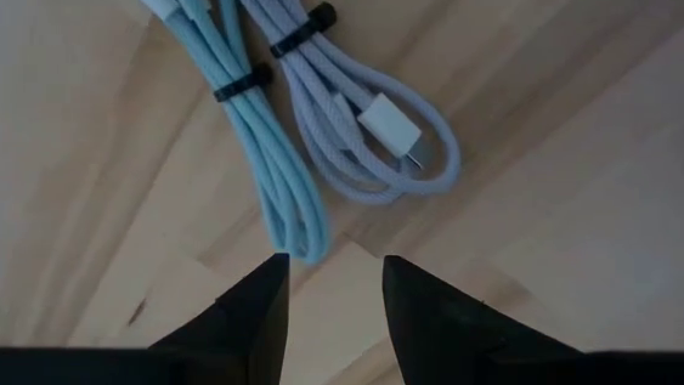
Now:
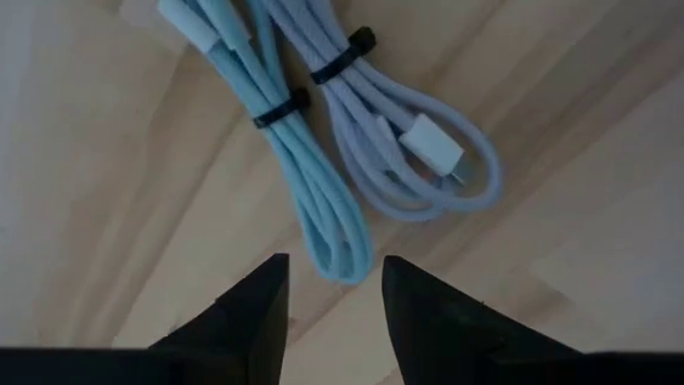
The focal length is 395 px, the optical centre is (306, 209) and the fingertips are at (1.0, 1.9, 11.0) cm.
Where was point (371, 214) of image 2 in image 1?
[328, 194]
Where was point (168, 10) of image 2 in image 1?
out of view
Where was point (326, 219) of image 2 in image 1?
[282, 196]
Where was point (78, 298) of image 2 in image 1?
[44, 274]
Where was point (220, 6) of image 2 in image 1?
out of view
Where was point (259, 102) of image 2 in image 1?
[219, 75]
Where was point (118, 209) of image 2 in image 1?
[84, 183]
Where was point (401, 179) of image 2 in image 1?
[359, 159]
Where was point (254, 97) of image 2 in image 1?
[215, 70]
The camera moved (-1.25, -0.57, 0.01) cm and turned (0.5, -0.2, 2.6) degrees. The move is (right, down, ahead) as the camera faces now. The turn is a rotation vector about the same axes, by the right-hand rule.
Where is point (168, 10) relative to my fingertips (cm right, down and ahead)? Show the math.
In image 1: out of view, so can't triangulate
Depth ~ 9.9 cm
Right of the camera = (x - centre x) * depth / focal length = (168 - 306) * 9.9 / 395 = -3.5 cm
Down from the camera = (y - centre y) * depth / focal length = (10 - 209) * 9.9 / 395 = -5.0 cm
From the fingertips = (right, down, depth) - fingertips = (-3.5, -5.0, 9.9) - (1.0, 1.9, 11.0) = (-4.5, -6.9, -1.1) cm
Between the fingers? no
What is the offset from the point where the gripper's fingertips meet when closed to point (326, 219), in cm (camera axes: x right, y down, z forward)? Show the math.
In image 1: (282, 196)
Lens distortion: small
With the camera's turn undone = (282, 196) rotated by (-0.5, 0.2, -2.6) degrees = (283, 201)
Parallax in x = 283 - 326 = -43 px
Pixels from centre = 283 - 306 = -23 px
Depth = (focal length * move right - pixels from centre * move ahead) / parallax = (395 * (-1.25) - (-23) * 0.01) / (-43) = (-493.75 - (-0.23)) / (-43) = -493.52 / (-43) = 11.5 cm
Right of the camera = (x - centre x) * depth / focal length = (326 - 306) * 11.5 / 395 = 0.6 cm
Down from the camera = (y - centre y) * depth / focal length = (219 - 209) * 11.5 / 395 = 0.3 cm
From the fingertips = (right, down, depth) - fingertips = (0.6, 0.3, 11.5) - (1.0, 1.9, 11.0) = (-0.4, -1.6, 0.5) cm
Between the fingers? maybe
